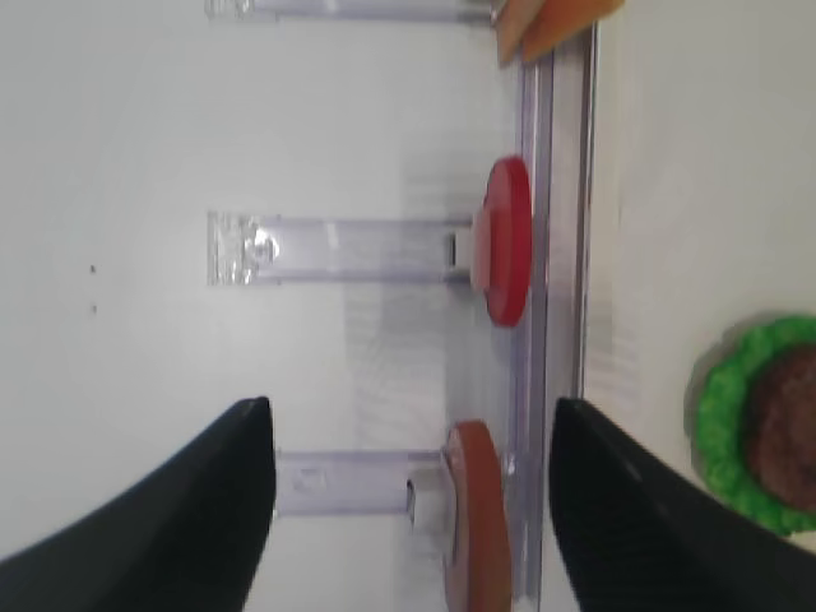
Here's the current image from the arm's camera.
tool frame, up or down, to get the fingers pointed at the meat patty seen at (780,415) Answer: down
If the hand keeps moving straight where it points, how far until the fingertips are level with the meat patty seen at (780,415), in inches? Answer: around 6.7 inches
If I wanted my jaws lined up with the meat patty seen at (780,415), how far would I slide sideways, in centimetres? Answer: right 19.2 centimetres
